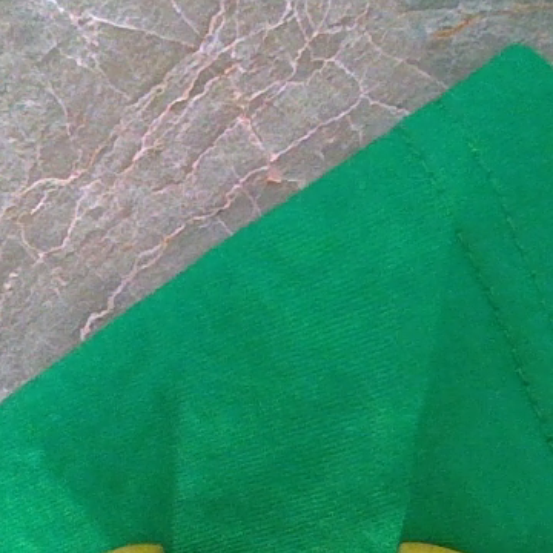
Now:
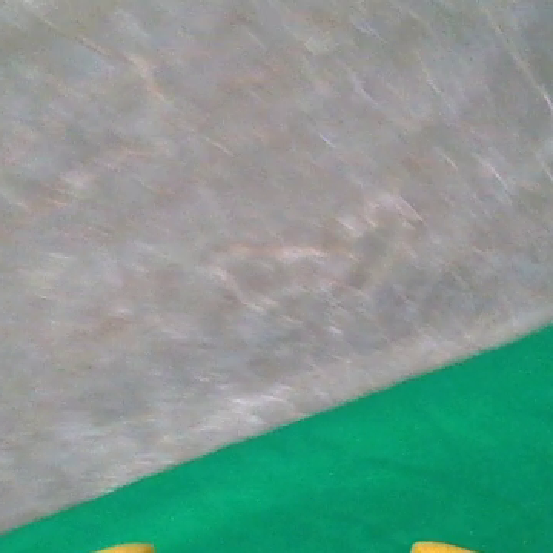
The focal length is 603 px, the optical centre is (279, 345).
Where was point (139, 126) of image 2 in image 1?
out of view
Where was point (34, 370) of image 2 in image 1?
out of view
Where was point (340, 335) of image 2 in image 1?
out of view
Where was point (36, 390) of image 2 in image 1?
out of view
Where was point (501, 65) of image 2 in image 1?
out of view
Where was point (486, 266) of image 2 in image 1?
[75, 212]
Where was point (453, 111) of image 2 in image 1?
out of view
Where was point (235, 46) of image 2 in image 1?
out of view
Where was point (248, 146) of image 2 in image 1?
out of view
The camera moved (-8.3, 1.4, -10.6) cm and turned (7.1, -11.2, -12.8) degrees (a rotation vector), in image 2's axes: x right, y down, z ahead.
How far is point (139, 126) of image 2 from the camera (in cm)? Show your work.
In image 1: out of view, so can't triangulate
Depth by eye ≈ 27.1 cm
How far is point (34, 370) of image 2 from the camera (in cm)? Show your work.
In image 1: out of view, so can't triangulate
Depth by eye ≈ 26.5 cm
